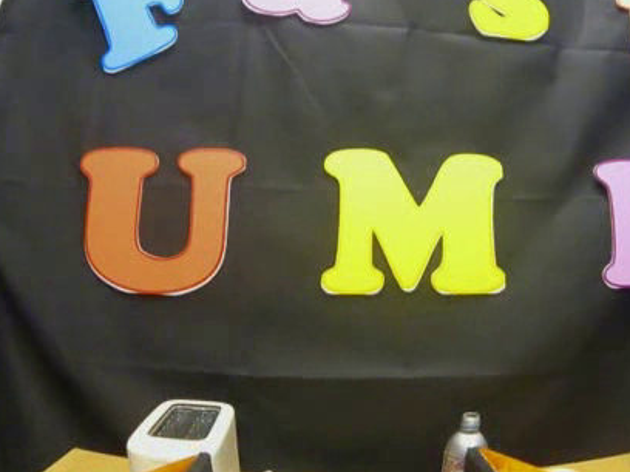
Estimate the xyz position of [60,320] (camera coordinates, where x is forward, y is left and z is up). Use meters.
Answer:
(0.834, 0.481, -0.176)

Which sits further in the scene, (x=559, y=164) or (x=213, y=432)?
(x=559, y=164)

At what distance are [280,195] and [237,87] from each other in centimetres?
25.7

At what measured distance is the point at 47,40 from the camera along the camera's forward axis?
0.88m

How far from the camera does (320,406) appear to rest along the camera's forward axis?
0.85 m

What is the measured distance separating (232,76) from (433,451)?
0.90 m

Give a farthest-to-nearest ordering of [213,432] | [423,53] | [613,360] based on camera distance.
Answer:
[423,53] > [613,360] > [213,432]

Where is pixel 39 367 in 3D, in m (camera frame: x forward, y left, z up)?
(0.819, 0.537, -0.283)

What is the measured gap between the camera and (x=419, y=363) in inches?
33.71

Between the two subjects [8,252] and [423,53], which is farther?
[423,53]

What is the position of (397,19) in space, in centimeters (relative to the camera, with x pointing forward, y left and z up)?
(93.6, -16.6, 51.8)

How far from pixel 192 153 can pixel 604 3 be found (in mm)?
1031

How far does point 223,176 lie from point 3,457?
2.651 ft

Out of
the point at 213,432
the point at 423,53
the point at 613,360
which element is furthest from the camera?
the point at 423,53

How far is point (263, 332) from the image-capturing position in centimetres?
86.8

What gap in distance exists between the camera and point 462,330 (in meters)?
0.86

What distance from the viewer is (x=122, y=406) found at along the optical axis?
2.718ft

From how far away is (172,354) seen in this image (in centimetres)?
85.2

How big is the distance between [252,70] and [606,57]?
77.1 cm

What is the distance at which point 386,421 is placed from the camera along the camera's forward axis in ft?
2.77

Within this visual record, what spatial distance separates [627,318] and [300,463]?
2.325 feet

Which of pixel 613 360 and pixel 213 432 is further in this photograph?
pixel 613 360

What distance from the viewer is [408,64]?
93.2 centimetres
